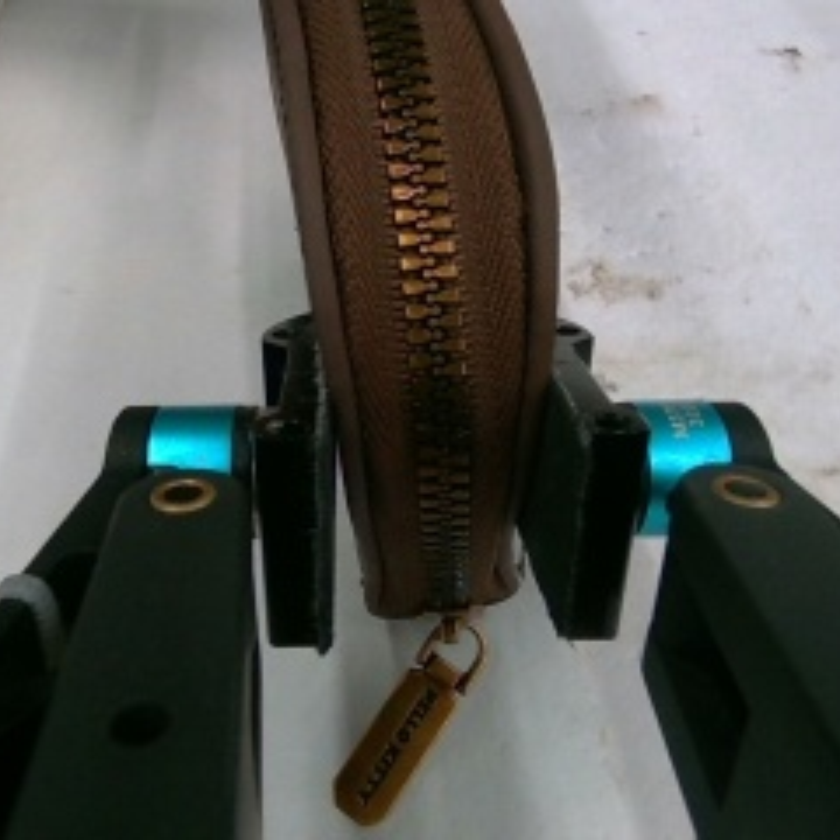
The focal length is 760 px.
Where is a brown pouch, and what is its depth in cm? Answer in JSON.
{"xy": [404, 92], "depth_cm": 8.5}
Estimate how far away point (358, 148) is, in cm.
8.6
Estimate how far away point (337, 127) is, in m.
0.086
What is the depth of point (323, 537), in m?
0.090
